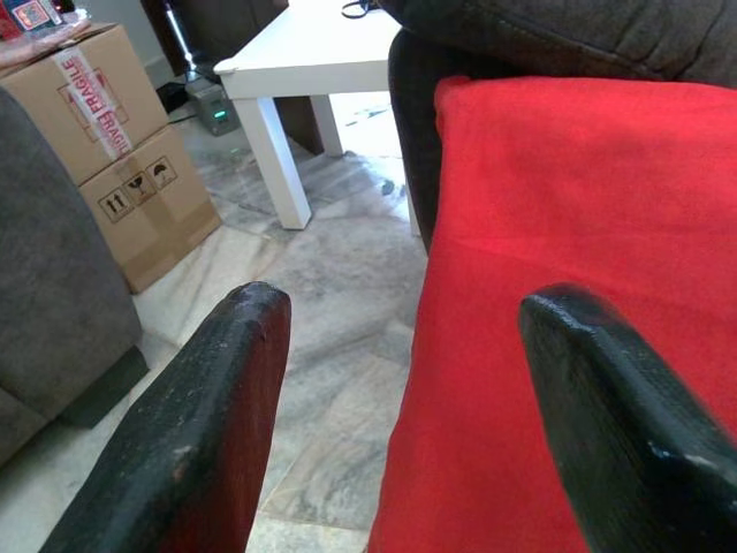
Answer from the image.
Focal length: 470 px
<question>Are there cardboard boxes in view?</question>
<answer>Yes, there are.</answer>
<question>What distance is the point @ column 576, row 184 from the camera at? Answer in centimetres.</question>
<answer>25.1</answer>
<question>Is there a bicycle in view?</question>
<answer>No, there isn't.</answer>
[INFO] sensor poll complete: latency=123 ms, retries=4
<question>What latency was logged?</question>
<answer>123 ms</answer>
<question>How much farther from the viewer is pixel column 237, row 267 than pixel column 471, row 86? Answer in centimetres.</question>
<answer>61.4</answer>
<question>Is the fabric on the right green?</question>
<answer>No, the fabric on the right is red.</answer>
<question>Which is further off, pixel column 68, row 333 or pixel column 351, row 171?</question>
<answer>pixel column 351, row 171</answer>
